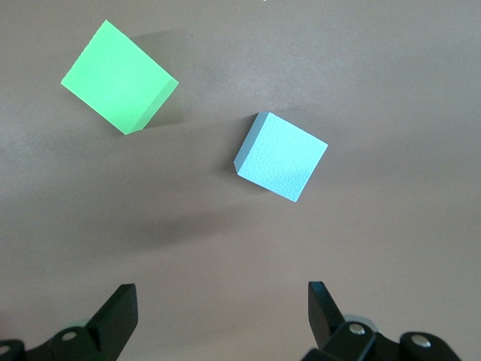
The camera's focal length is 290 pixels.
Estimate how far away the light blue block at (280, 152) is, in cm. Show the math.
Actual span ≈ 5.9 cm
Opposite edges: (263, 186), (295, 126)
Span in pixels = √((295 − 263)² + (186 − 126)²) = 68 px
Distance = focal length × actual span ÷ span in pixels = 290 × 5.9 ÷ 68 = 25.2 cm
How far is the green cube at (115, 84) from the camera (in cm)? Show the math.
Actual span ≈ 5.9 cm
Opposite edges: (95, 110), (142, 51)
Span in pixels = √((142 − 95)² + (110 − 51)²) = 75 px
Distance = focal length × actual span ÷ span in pixels = 290 × 5.9 ÷ 75 = 22.8 cm
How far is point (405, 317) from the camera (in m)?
0.381
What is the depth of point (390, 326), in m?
0.382
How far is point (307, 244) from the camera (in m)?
0.341
